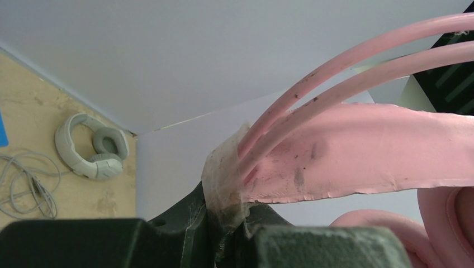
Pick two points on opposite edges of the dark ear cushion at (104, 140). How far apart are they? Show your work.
Actual size ~ 10.2 cm
Opposite edges: (93, 137), (126, 146)
Size in pixels = sqrt((126 - 93)**2 + (146 - 137)**2) = 34 px
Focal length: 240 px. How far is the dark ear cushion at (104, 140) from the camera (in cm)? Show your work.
Depth = focal length * actual size / size in pixels = 240 * 10.2 / 34 = 72.0 cm
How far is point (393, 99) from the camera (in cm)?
108.6
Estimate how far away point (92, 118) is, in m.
0.718
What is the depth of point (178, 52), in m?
0.683
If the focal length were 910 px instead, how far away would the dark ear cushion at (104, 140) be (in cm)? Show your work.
Depth = focal length * actual size / size in pixels = 910 * 10.2 / 34 = 273.0 cm
